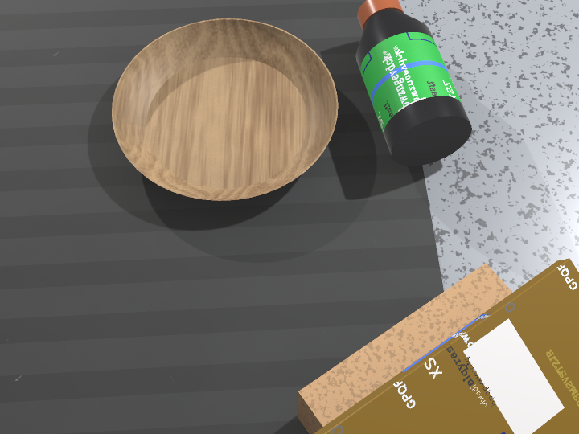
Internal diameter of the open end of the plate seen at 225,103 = 14.4 centimeters
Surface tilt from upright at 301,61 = 46°
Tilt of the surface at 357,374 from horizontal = 0°
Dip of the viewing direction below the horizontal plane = 61°
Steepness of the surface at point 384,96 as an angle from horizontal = 60°
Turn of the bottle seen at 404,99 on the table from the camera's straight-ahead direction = 15°
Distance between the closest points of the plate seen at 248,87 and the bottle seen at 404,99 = 1.9 centimeters
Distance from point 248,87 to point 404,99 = 11.7 centimeters
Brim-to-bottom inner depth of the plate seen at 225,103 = 1.8 centimeters
